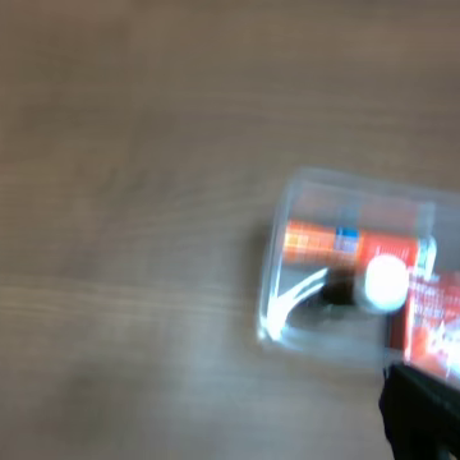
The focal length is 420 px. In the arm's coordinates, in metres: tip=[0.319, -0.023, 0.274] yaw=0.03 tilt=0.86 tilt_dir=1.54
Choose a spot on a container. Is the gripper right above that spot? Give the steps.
Container: pixel (274, 300)
Going straight down, the gripper lands at: (160, 398)
Offset right in the image ≈ 0.104 m
Offset up in the image ≈ 0.086 m
Image right, in the arm's axes = (cos(yaw), sin(yaw)) = (cos(0.03), sin(0.03)) = (1.000, 0.030)
Image up, in the arm's axes = (-sin(yaw), cos(yaw)) = (-0.030, 1.000)
Move = offset right × image right + offset up × image up = 0.104 × (1.000, 0.030) + 0.086 × (-0.030, 1.000) = (0.101, 0.089) m
Target = tip + move = (0.319, -0.023) + (0.101, 0.089) = (0.420, 0.066) m
Length of the move = √(0.101² + 0.089²) = 0.135 m
Lined up (within 0.02 m)? 0.135 ≥ 0.02, so no
